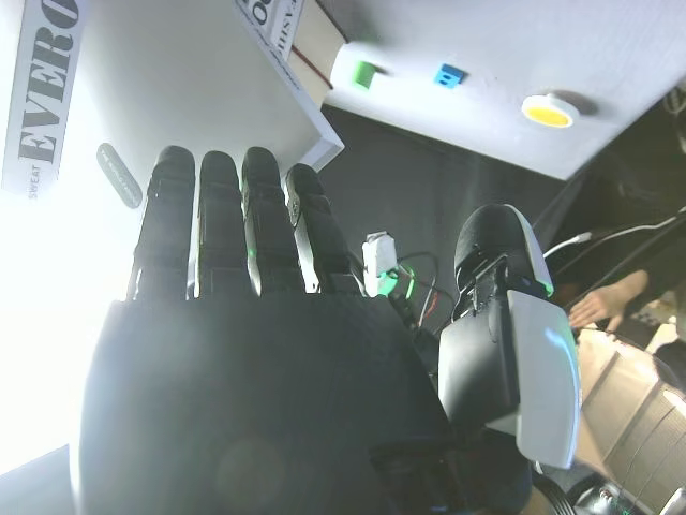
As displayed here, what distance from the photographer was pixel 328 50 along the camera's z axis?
390 millimetres

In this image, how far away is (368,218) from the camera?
0.951 m

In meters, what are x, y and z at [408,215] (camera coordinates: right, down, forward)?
(0.176, -0.168, 0.936)

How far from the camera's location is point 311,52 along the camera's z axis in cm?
37.0

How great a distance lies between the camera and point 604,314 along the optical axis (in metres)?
0.944

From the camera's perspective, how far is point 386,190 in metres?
0.924

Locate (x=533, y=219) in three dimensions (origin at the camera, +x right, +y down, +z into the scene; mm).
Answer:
(498, -152, 890)

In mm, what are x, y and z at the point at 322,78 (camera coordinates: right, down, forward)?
(-27, -239, 406)

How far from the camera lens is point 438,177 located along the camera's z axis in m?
0.898

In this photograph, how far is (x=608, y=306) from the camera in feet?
3.104

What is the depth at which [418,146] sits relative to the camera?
2.893 ft

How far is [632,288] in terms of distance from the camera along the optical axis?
95.7 cm
